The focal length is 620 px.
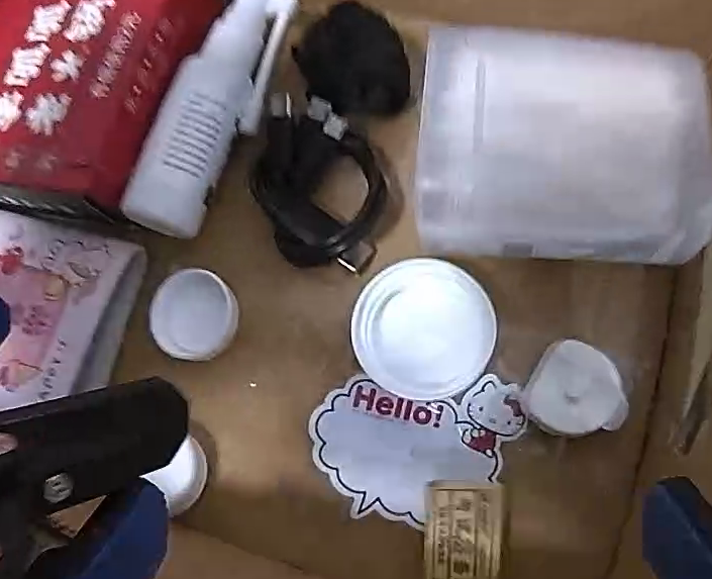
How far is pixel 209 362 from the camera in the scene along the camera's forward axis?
0.20m

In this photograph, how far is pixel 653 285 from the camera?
6.99 inches

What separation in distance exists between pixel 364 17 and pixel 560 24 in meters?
0.07

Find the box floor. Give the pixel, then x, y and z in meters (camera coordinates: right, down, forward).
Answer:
(266, 461), at (-0.029, 0.054, 0.190)

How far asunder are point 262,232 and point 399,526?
0.347ft

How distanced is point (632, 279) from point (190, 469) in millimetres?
152

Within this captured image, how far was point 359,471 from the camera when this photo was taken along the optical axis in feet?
0.60

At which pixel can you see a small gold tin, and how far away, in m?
(465, 535), 0.169 m

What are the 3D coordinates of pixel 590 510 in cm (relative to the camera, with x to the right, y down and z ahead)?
(6.8, 6.5, 16.6)

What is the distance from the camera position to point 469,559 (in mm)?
167

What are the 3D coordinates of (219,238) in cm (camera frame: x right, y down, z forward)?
(-4.7, -1.8, 21.2)

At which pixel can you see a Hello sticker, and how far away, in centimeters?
[405, 442], 18.3 centimeters

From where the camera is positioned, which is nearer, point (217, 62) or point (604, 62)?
point (604, 62)

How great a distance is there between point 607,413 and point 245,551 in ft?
0.39

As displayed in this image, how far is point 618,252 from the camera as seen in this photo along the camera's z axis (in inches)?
6.54

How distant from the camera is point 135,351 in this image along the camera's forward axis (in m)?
0.21

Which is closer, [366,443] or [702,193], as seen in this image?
[702,193]

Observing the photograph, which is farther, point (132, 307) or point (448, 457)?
point (132, 307)

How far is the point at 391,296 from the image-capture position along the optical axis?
179mm

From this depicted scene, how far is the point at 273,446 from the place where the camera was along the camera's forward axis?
0.19 metres
